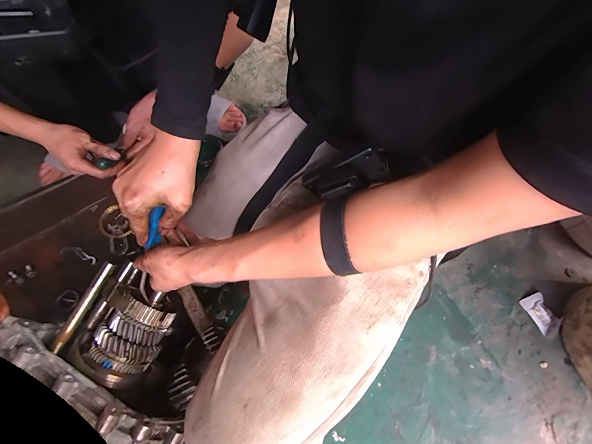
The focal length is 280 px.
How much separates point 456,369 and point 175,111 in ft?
1.99

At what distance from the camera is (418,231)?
171 mm

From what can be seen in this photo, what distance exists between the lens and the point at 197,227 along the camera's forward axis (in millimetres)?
457

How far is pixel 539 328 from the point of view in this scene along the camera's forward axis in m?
0.55

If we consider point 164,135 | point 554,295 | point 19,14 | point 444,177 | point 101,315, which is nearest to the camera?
point 444,177

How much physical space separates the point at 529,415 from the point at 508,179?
0.57 metres

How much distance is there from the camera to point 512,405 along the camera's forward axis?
48.8cm

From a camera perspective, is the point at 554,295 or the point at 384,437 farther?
the point at 554,295

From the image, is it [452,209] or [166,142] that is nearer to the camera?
[452,209]

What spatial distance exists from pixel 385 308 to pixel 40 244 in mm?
696

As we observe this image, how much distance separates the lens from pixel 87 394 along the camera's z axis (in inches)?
13.00

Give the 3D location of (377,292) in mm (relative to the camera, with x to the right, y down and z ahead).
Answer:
(78, 67, 267)

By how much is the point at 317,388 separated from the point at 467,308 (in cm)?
45.2

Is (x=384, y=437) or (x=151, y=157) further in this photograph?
(x=384, y=437)

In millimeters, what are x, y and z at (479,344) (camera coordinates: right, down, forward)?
(348, 231, 531)

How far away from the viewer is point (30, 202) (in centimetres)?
53.6

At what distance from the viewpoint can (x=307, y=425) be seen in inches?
10.03

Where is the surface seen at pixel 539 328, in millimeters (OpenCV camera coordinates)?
(473, 208, 546)

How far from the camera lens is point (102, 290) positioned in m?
0.42

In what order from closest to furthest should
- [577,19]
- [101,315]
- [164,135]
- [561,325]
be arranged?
[577,19], [164,135], [101,315], [561,325]

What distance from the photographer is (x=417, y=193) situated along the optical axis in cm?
17.8

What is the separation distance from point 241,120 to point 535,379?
32.80 inches

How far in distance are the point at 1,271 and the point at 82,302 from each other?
0.998 ft
